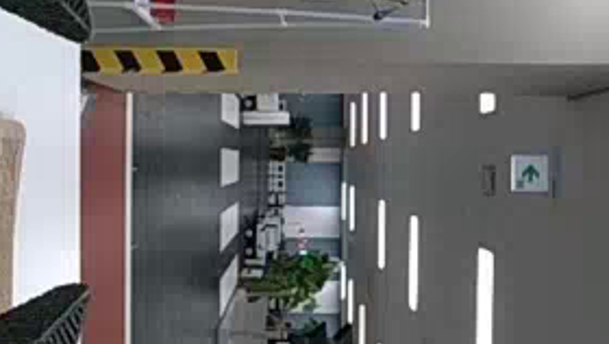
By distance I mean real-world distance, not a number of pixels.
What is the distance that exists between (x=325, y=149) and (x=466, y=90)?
8257 mm

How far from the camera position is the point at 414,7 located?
2.038m

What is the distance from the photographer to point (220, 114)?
21.876 feet

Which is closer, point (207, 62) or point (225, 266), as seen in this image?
point (207, 62)

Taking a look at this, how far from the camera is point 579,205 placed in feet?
9.191

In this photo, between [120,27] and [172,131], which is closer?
[120,27]

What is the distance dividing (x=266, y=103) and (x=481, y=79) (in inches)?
281.86

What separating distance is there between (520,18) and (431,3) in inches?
15.21

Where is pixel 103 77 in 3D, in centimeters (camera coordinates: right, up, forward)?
(-100.1, 47.1, 227.2)

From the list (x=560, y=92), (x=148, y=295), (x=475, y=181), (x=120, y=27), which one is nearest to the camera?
(x=120, y=27)

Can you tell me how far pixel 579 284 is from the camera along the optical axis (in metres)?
2.785

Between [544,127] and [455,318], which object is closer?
[544,127]

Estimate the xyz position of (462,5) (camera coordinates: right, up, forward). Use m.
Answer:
(0.674, 0.717, 2.042)

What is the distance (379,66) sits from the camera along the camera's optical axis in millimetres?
2078

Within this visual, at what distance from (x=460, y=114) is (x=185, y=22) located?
353.0 cm

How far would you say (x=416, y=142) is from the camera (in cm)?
653.2

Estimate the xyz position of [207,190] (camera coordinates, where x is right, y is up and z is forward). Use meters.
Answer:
(-1.198, -0.225, 5.751)

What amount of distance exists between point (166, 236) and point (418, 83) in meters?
2.509

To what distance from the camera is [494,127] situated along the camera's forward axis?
3.996 m

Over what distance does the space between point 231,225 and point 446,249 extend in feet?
12.064

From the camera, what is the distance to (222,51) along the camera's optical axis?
2.038 meters

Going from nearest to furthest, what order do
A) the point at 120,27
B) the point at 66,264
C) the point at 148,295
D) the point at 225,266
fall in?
the point at 66,264
the point at 120,27
the point at 148,295
the point at 225,266

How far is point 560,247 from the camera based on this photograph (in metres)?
3.006
